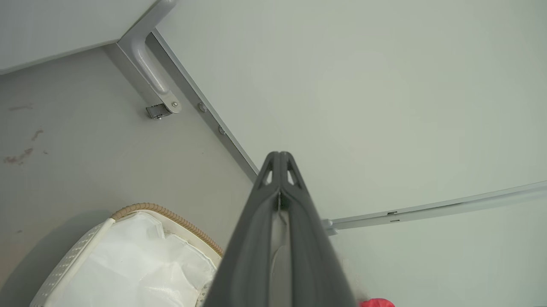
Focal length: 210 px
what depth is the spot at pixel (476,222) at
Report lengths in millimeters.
758 mm
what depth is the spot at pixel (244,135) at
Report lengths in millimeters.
732 mm
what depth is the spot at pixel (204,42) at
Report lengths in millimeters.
568 mm
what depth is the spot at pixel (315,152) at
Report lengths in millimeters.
713 mm
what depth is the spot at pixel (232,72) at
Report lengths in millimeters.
604 mm
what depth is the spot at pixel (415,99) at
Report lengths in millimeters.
549 mm
